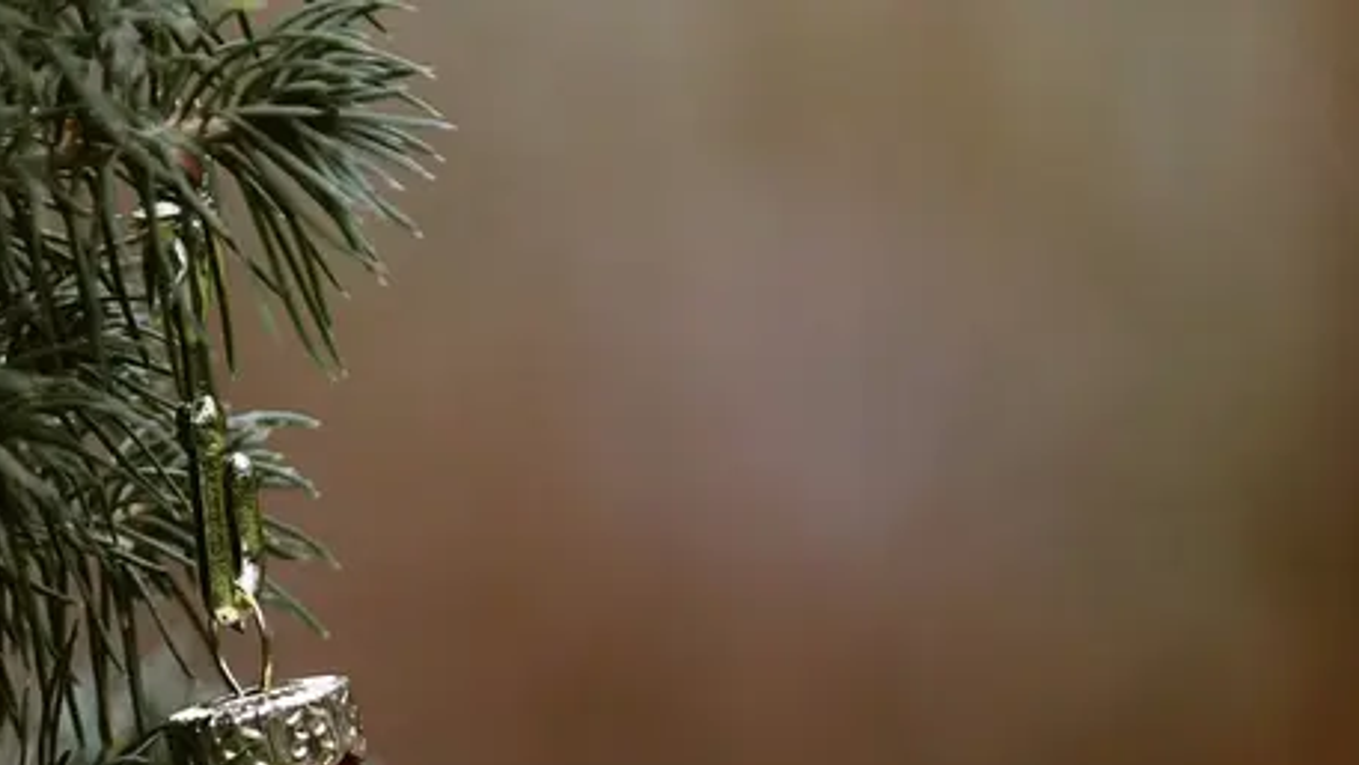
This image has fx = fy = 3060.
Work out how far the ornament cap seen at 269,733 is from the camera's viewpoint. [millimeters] 371 mm.
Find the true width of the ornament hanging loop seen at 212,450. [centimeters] 0.7 cm.
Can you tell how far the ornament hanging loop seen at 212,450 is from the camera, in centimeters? 37.2 cm.
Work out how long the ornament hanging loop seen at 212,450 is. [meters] 0.060 m.
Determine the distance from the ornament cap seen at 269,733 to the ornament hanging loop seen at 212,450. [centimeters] 3.5 cm.
